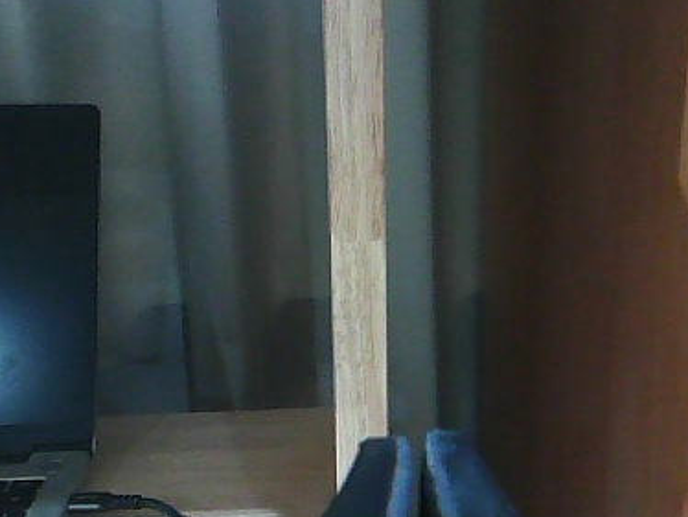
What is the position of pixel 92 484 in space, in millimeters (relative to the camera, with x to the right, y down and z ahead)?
(-143, 130, 535)

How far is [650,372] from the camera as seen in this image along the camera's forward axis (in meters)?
0.394

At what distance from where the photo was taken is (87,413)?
55.8cm

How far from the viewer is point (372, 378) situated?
12.05 inches

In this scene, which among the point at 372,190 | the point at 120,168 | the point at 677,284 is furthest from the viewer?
the point at 120,168

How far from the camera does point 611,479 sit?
17.82 inches

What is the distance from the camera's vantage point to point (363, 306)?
0.981 ft

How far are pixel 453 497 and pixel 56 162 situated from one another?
1.718 ft

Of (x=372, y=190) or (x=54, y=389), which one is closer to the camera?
(x=372, y=190)

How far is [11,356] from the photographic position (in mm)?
558

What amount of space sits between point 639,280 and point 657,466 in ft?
0.272

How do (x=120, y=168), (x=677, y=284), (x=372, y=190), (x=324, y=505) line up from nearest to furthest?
(x=372, y=190)
(x=677, y=284)
(x=324, y=505)
(x=120, y=168)

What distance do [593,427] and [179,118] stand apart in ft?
1.174

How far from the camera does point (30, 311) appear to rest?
1.846 ft

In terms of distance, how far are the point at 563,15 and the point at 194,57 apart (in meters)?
0.269

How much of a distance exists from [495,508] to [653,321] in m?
0.316

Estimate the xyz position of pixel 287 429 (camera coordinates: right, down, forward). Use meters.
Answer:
(-0.037, 0.114, 0.608)

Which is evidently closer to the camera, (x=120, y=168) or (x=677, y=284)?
(x=677, y=284)

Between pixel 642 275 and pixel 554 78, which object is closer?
pixel 642 275

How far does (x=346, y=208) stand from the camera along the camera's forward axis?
29.0cm

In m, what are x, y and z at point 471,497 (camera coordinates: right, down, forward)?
(0.014, 0.026, 0.096)

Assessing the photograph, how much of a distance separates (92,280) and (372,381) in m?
0.308

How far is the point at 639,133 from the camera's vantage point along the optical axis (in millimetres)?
394
